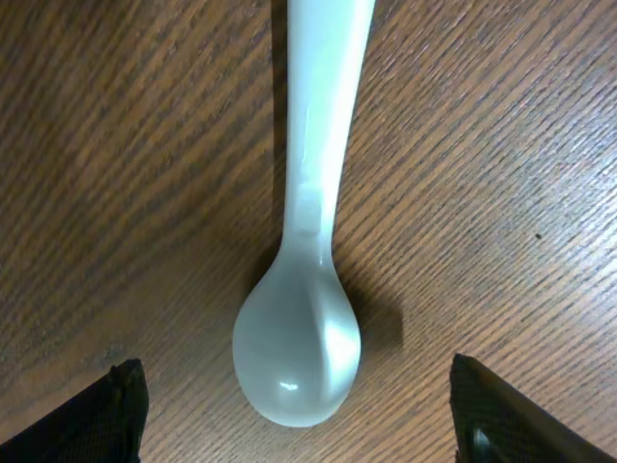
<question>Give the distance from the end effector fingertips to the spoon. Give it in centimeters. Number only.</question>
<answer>1.5</answer>
